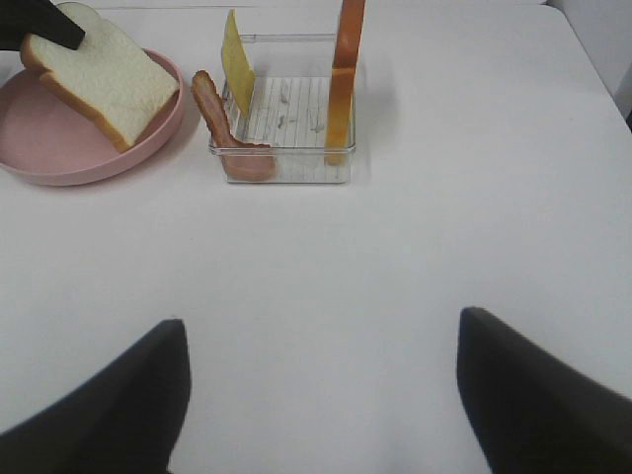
Operator: Work out how much the end effector should move sideways and vertically to point at the upright bread at <347, 70>. Reply in plain English.
Robot: 32 mm right and 41 mm up.
Operator: How far into the scene is the upright bread at <347, 70>, counting from the camera? Reply in plain English.
Robot: 406 mm or so.
Operator: Should the jaws be shifted right to match up with the ham at <222, 124>?
Robot: no
